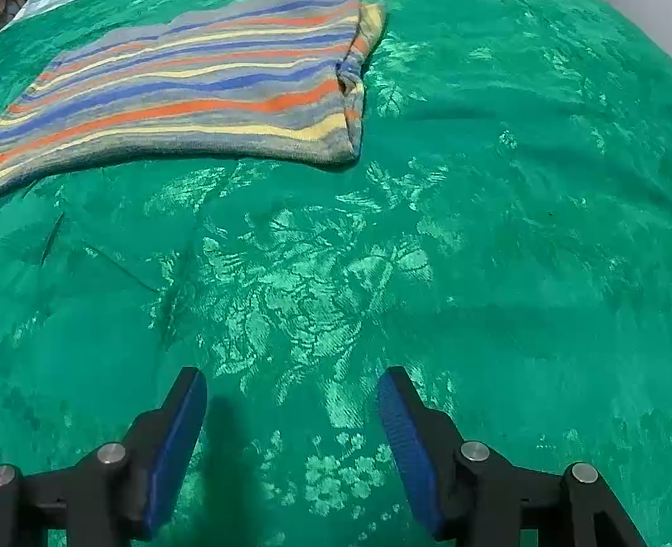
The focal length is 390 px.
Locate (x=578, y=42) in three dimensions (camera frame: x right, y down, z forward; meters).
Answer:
(0.224, -0.201, 0.252)

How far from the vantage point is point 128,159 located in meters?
0.212

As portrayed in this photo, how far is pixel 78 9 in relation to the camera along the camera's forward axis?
0.645 m

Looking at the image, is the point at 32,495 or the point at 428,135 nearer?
the point at 32,495

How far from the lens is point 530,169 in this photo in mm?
179

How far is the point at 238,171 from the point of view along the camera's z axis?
19.5 centimetres

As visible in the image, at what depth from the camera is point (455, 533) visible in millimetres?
64

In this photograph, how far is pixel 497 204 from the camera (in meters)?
0.169

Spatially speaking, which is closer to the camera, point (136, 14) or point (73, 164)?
point (73, 164)

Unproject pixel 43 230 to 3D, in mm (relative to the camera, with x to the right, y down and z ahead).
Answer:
(-175, -27, 185)

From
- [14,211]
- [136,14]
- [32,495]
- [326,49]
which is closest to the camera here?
[32,495]

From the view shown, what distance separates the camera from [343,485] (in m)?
0.112

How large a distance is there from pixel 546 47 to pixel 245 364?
32.5cm

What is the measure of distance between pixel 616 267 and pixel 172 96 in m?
0.287

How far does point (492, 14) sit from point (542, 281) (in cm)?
29.7

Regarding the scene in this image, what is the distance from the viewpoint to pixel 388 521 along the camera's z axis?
0.342 ft

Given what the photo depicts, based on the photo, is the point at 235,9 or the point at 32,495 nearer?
the point at 32,495

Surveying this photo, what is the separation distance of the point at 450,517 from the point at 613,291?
12.8cm

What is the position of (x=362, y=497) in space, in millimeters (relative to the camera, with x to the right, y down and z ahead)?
(10, 71, 109)

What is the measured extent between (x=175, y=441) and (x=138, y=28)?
482 millimetres

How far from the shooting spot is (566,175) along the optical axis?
0.572 feet

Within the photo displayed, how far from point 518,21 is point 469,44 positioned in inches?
3.52

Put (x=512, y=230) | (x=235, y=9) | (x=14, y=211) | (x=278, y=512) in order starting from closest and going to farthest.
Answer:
(x=278, y=512) → (x=512, y=230) → (x=14, y=211) → (x=235, y=9)
